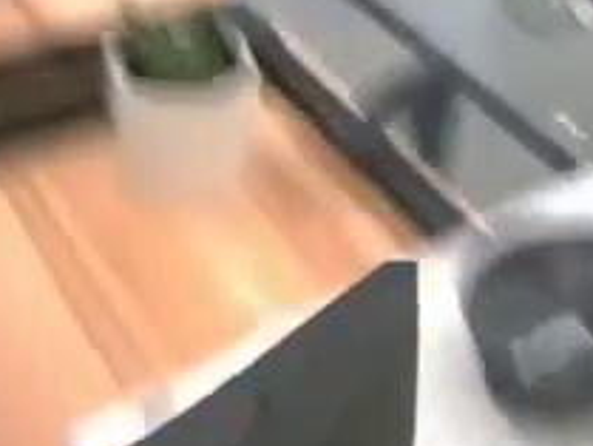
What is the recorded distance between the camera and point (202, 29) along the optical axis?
0.505m

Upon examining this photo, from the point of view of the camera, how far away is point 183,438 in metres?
0.067

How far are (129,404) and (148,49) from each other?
0.178 metres

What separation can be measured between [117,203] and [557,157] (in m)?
1.524

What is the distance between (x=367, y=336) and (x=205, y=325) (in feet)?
1.284

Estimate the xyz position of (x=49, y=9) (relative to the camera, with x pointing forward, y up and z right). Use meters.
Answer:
(0.642, 0.142, -0.160)

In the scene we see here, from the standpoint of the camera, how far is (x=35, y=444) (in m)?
0.419

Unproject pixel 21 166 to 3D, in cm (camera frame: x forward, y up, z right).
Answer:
(54.3, 3.3, -14.7)

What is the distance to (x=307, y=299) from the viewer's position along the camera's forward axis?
1.590 ft

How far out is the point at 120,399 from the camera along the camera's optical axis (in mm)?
437

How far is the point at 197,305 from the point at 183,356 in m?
0.032

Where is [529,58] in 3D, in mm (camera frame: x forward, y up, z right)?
(2183, 401, 567)

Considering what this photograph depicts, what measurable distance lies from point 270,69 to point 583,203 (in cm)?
30.9

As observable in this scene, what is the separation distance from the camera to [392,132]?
1.840ft

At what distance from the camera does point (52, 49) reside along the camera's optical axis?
600mm

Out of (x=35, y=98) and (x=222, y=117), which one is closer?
(x=222, y=117)

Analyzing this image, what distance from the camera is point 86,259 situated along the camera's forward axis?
0.496 meters

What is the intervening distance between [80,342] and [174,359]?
0.143ft

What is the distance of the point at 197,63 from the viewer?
1.629 feet
